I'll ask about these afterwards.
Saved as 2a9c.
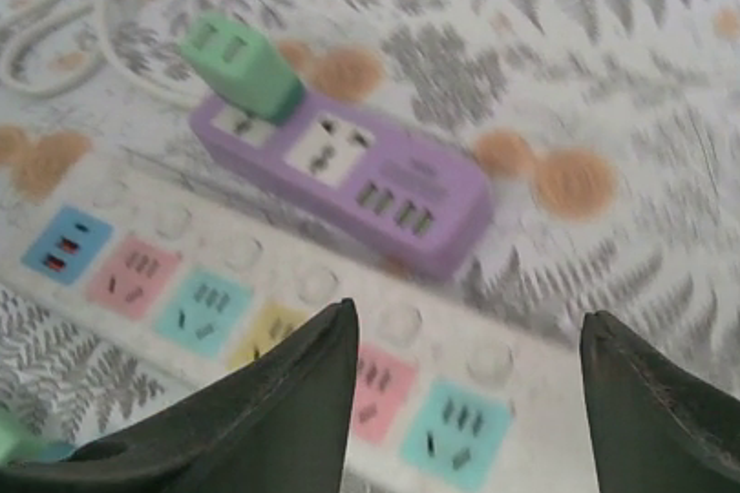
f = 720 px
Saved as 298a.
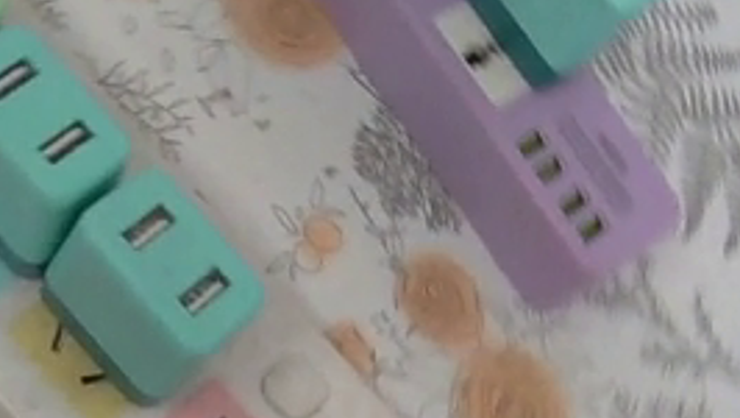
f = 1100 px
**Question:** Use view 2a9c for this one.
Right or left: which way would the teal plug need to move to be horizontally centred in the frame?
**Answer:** right

